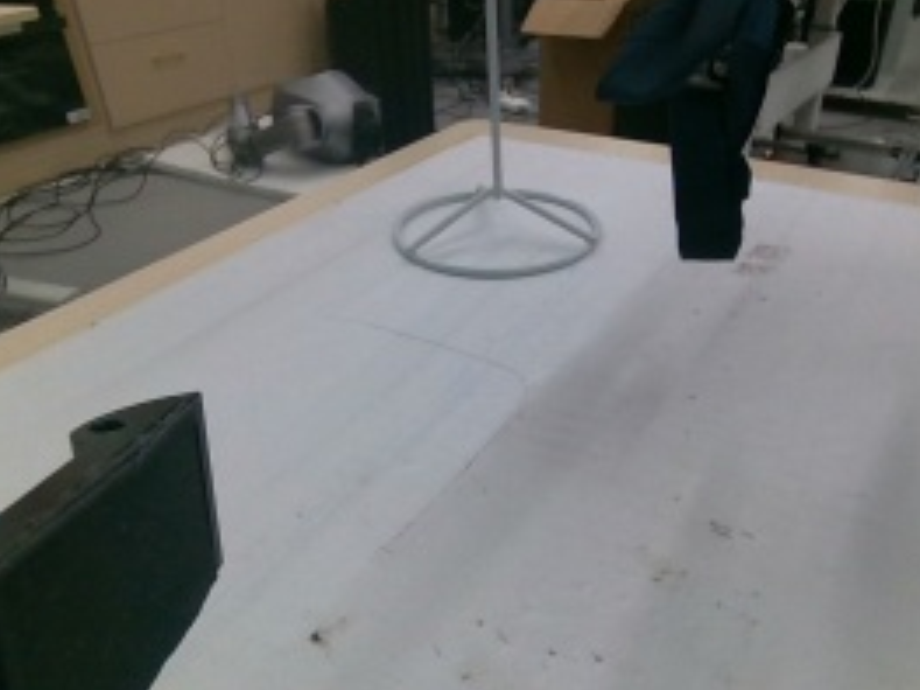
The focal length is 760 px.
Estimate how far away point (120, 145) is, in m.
2.59
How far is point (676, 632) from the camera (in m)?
0.24
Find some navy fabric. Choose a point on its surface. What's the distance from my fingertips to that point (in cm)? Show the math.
Where the fingertips would meet: pixel (564, 434), depth ≈ 11.4 cm
Navy fabric: pixel (715, 26), depth ≈ 19.1 cm
Forward = object depth - fingertip depth = 19.1 - 11.4 = 7.7 cm
Right of the fingertips ≈ 4.5 cm
Down from the fingertips ≈ -9.8 cm
Straight-line distance = sqrt(forward^2 + right^2 + down^2) = sqrt(7.7^2 + 4.5^2 + (-9.8)^2) = 13.3 cm
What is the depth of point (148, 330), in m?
0.41
